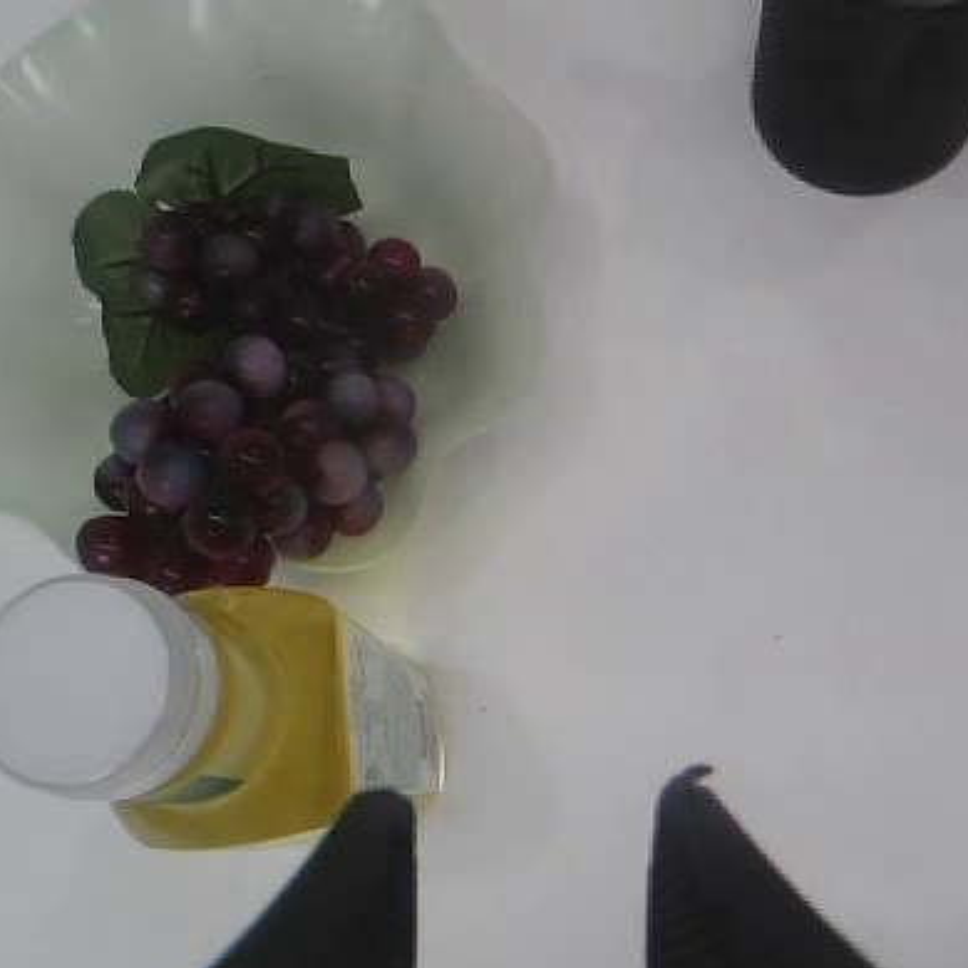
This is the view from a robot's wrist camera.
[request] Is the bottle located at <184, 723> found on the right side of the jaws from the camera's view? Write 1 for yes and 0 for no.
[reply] 0
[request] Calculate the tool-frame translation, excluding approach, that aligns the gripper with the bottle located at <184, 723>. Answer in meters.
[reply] left 0.061m, down 0.035m
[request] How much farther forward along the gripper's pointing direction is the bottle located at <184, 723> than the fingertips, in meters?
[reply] 0.094m
